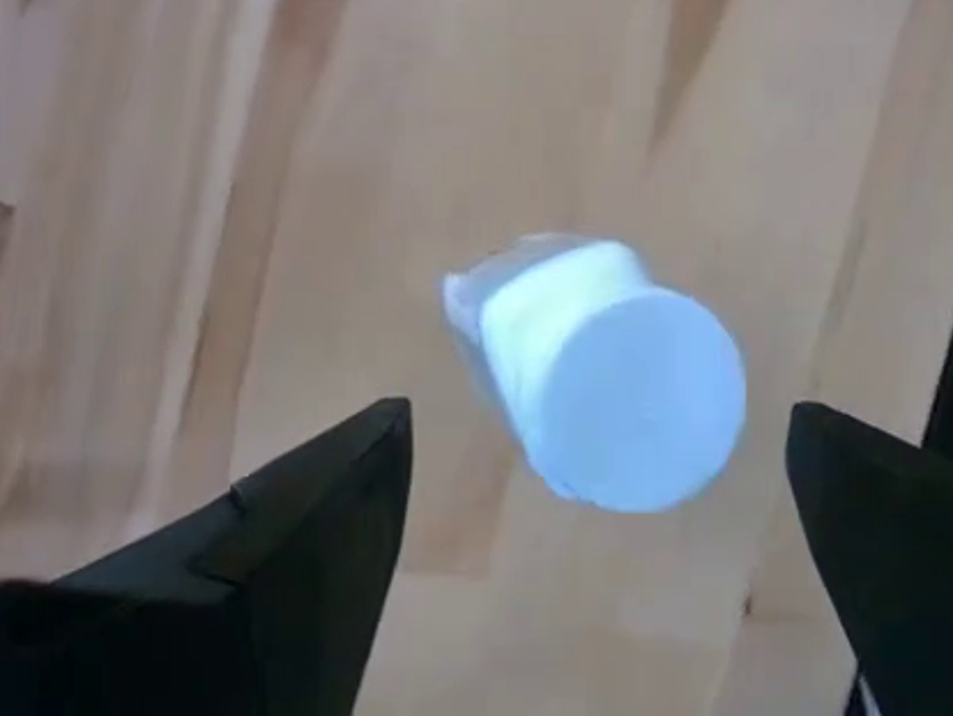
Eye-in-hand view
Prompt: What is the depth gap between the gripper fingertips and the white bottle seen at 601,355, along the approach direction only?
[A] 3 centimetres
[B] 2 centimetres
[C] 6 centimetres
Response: [A] 3 centimetres

